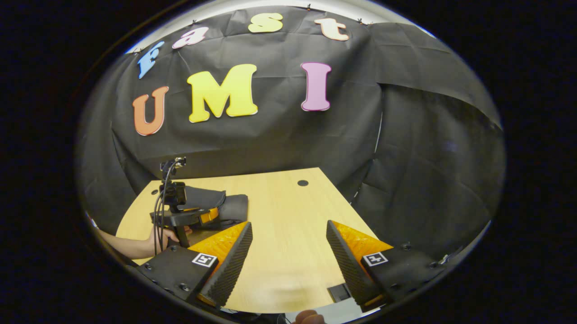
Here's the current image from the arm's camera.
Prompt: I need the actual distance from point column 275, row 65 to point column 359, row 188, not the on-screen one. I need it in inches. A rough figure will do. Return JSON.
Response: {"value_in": 41}

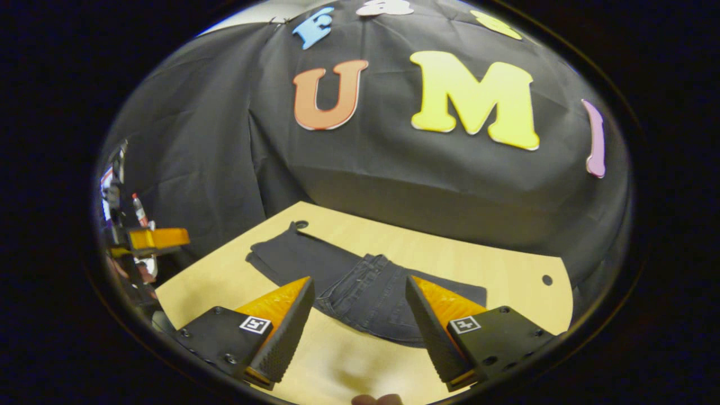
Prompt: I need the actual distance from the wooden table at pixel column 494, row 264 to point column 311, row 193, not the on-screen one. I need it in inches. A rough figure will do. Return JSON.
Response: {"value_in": 28}

